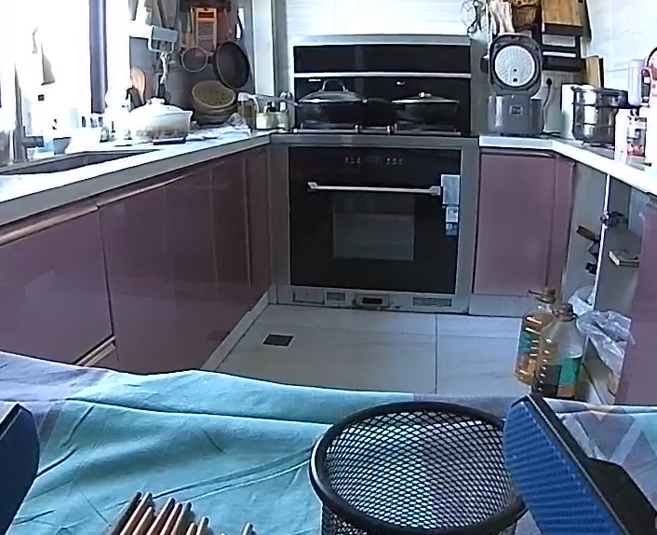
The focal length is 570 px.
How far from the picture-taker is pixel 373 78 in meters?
2.69

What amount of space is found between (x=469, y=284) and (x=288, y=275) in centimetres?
84.8

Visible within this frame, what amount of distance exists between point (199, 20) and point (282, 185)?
3.372 feet

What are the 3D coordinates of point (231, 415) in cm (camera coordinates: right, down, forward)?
(-6.9, 10.8, 40.3)

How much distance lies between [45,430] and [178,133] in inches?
75.70

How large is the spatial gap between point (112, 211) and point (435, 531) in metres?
1.22

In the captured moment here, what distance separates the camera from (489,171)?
7.886 feet

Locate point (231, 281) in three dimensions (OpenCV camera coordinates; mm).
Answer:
(-370, 56, 2162)

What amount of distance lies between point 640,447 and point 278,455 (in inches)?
10.19

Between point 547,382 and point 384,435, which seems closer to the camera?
point 384,435

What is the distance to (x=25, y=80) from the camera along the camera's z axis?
1446mm

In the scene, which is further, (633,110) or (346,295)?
(346,295)

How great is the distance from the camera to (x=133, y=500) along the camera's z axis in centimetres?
31.1

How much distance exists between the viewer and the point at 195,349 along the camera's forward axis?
184.0 centimetres

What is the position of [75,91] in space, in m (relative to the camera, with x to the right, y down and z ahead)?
(-1.069, -0.752, 2.191)

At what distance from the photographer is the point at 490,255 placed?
2519 mm

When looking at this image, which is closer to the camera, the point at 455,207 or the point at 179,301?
the point at 179,301

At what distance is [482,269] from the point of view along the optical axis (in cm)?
254.5

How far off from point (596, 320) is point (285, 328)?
1.29 m

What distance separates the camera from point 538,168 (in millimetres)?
2358

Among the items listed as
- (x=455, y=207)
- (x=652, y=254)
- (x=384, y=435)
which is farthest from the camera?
(x=455, y=207)

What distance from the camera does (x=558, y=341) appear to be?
70.26 inches

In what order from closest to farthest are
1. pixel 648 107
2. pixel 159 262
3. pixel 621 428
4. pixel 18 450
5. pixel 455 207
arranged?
pixel 18 450
pixel 621 428
pixel 159 262
pixel 648 107
pixel 455 207
